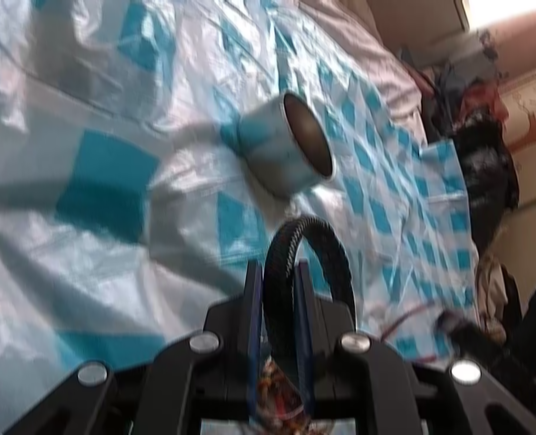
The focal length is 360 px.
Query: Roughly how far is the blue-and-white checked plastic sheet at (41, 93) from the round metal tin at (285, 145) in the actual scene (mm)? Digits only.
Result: 202
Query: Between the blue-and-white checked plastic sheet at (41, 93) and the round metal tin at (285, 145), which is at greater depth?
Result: round metal tin
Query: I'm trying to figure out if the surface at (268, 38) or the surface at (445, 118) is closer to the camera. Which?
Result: surface at (268, 38)
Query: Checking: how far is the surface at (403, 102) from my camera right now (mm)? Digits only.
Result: 1034
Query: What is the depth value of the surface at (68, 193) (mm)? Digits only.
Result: 160
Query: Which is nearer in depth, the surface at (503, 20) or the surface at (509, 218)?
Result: surface at (503, 20)
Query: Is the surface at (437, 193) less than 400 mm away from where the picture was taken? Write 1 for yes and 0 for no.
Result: 0
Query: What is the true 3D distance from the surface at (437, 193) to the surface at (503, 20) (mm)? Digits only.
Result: 880
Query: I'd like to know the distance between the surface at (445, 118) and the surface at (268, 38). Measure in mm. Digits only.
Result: 1048
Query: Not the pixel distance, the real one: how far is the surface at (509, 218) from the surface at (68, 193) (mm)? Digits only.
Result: 1854
